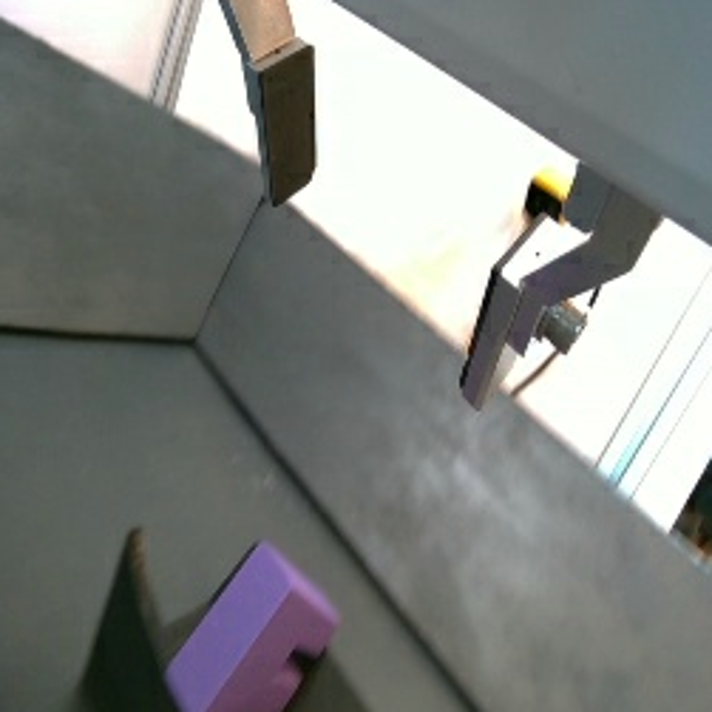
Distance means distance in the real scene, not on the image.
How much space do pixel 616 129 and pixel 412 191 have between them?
1.869 ft

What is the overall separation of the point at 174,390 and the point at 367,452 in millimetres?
196

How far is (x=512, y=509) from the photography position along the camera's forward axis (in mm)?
404

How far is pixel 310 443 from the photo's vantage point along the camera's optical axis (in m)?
0.44

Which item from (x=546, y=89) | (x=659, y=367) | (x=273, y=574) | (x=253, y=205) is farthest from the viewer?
(x=253, y=205)

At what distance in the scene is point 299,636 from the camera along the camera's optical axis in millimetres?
210

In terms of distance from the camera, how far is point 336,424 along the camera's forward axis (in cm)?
45.1

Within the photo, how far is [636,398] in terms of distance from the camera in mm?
461

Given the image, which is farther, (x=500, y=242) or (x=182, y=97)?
(x=182, y=97)

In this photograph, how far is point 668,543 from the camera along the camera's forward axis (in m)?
0.39

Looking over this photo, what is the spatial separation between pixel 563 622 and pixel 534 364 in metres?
0.25

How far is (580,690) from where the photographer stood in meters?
0.34

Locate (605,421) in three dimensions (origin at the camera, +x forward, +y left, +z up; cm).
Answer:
(49.7, -27.8, -5.5)

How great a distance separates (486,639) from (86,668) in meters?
0.28

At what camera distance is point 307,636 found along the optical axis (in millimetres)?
221

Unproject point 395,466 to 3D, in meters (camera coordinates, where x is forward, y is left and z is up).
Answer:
(0.426, -0.038, -0.079)

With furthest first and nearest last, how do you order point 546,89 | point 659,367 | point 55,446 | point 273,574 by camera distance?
1. point 659,367
2. point 55,446
3. point 273,574
4. point 546,89

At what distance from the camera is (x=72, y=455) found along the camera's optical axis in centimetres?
31.0

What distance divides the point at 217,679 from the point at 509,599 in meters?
0.28

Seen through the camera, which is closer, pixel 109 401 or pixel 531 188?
pixel 109 401

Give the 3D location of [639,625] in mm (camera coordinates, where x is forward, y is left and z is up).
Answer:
(356, -227, -162)

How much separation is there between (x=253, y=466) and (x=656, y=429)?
1.297ft

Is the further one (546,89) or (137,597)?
(137,597)
